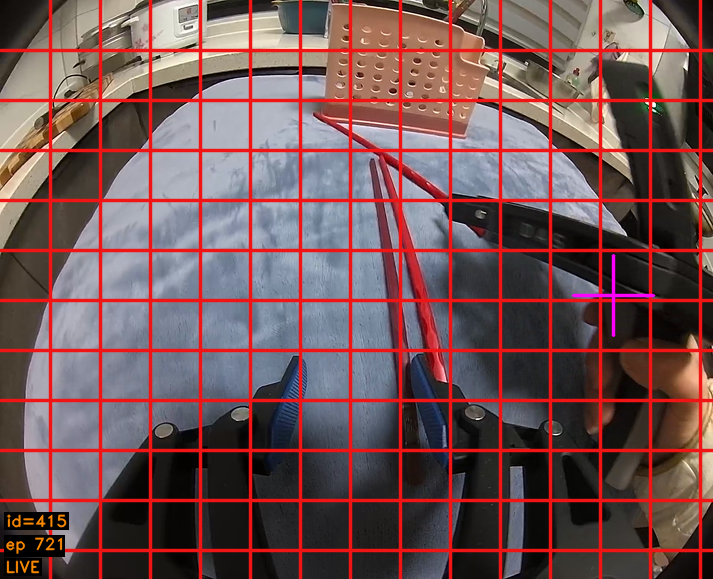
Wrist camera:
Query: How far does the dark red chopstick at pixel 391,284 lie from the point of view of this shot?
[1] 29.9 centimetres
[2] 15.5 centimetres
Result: 2
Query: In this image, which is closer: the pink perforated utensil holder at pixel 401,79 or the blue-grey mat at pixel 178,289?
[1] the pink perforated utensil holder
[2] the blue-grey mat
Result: 2
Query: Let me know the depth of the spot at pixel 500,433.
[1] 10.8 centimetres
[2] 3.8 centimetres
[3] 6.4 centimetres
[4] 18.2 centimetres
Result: 3
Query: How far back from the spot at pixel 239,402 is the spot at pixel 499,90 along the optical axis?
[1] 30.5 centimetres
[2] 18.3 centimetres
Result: 1
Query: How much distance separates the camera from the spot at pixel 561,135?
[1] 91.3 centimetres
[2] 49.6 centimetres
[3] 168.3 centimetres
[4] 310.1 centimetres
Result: 2
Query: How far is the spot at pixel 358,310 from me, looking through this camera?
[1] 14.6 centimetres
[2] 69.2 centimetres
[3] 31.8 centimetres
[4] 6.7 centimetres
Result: 1
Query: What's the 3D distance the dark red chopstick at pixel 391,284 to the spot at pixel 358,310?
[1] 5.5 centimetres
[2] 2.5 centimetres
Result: 2
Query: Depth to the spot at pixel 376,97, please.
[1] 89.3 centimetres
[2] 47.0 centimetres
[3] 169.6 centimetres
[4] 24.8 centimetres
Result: 4
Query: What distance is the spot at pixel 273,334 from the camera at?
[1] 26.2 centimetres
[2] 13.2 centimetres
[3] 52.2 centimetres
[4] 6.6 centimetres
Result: 2
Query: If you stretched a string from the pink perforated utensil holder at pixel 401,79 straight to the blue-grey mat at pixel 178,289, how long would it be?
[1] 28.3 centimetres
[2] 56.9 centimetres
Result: 1
